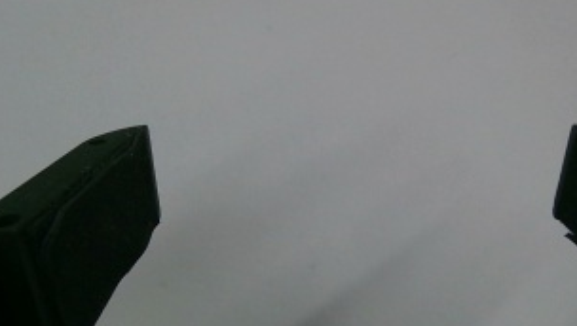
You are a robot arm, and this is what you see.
Operator: Measured from the camera, is point (515, 173) farther than point (576, 226)? (Y/N)
Robot: Y
Operator: Say the depth of point (232, 232). (in millimetres)
Robot: ~174 millimetres
Operator: Say the depth of point (454, 29). (in millimetres)
Robot: ~254 millimetres
Operator: Judge whether point (19, 2) lies more than 520 millimetres away from the camera. (Y/N)
Robot: N
Operator: How far is point (158, 74) from where the picture was taken, in millimetres?
Robot: ~215 millimetres
